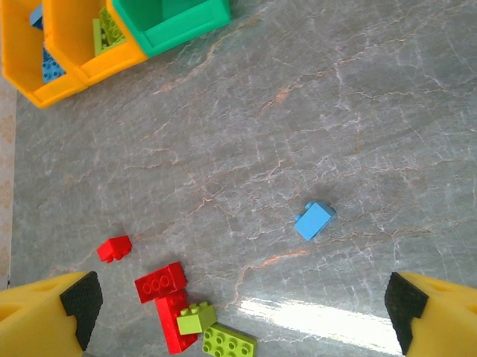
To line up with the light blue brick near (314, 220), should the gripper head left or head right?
right
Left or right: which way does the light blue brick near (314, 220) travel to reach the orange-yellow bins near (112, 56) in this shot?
left
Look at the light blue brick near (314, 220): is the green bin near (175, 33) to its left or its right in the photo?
left
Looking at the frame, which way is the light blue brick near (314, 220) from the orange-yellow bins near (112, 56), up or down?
down
